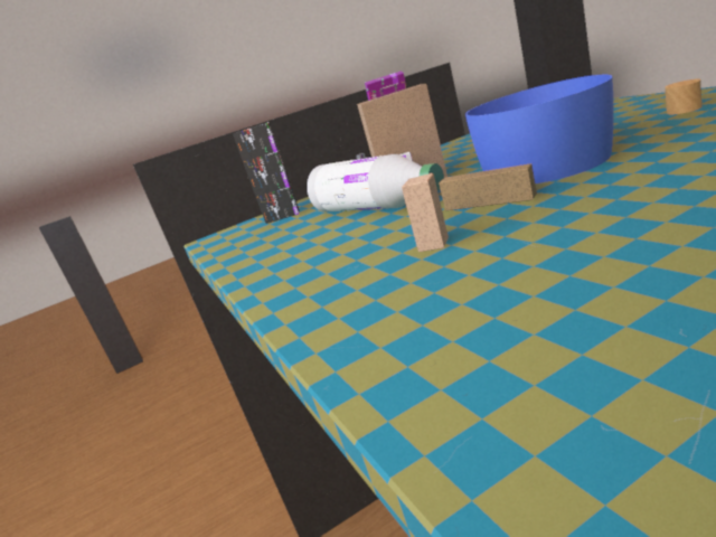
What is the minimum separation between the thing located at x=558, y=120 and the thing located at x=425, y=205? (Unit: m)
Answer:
0.13
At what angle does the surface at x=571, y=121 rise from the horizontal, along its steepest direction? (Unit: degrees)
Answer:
86
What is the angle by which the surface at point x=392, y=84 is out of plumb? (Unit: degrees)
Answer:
13
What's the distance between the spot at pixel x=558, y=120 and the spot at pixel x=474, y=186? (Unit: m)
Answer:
0.10
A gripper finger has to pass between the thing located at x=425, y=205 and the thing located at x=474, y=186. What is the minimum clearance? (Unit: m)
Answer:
0.08
